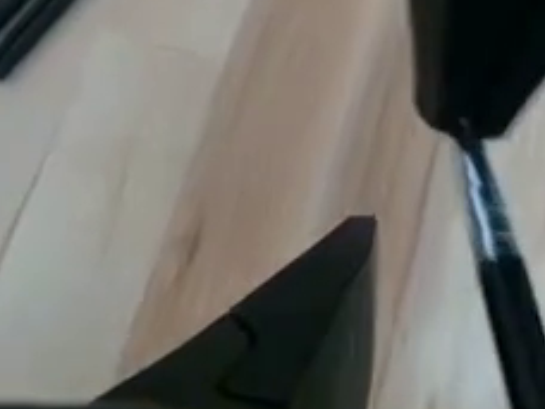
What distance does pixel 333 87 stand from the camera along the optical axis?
0.263 meters

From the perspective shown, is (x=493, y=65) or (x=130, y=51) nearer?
(x=493, y=65)

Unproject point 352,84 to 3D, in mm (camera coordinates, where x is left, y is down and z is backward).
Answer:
(-27, -41, -262)

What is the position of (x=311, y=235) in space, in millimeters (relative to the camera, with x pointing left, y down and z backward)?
(-13, 10, -252)

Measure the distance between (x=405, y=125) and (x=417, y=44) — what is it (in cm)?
15.6

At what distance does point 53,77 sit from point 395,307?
5.29 inches

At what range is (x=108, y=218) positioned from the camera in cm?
25.7

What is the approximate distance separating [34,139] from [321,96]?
0.093 meters

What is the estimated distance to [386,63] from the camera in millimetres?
263

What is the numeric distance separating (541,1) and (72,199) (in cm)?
19.4

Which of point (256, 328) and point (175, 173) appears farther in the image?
point (175, 173)

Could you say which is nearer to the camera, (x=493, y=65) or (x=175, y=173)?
(x=493, y=65)

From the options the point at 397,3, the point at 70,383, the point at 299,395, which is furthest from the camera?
the point at 397,3

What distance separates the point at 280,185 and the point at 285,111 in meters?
0.026

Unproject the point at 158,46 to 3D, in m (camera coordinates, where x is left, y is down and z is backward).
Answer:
(0.037, -0.054, -0.269)

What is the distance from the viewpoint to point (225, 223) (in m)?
0.254

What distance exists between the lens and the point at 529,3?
9.2 cm

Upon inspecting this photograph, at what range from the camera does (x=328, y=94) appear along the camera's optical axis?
262 millimetres

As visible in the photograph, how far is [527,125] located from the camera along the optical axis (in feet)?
0.839

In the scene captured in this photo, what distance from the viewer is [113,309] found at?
25.1 cm

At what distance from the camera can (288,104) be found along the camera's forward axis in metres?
0.262

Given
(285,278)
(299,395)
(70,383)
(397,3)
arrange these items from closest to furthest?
(299,395) < (285,278) < (70,383) < (397,3)

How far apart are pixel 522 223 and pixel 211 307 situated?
0.102 metres
